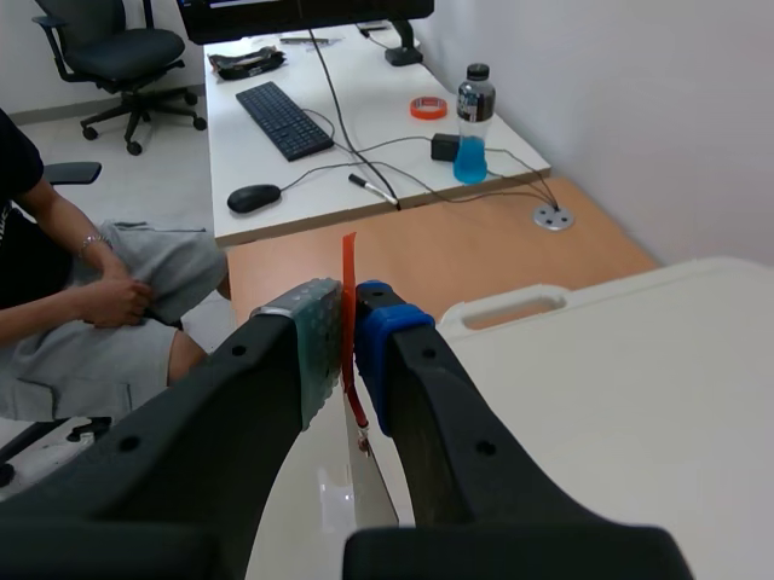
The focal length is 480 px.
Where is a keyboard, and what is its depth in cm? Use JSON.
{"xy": [296, 135], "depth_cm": 107.6}
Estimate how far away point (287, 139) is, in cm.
106.6
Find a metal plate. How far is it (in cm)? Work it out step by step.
Pixel: (549, 218)
Endpoints: (533, 214), (573, 222)
Size in pixels = sqrt((573 - 533)^2 + (222 - 214)^2) = 41 px
Real size ≈ 7.3 cm
Distance from the camera = focal length * real size / size in pixels = 480 * 7.3 / 41 = 85.5 cm
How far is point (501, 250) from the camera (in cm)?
81.5
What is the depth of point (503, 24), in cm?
104.0
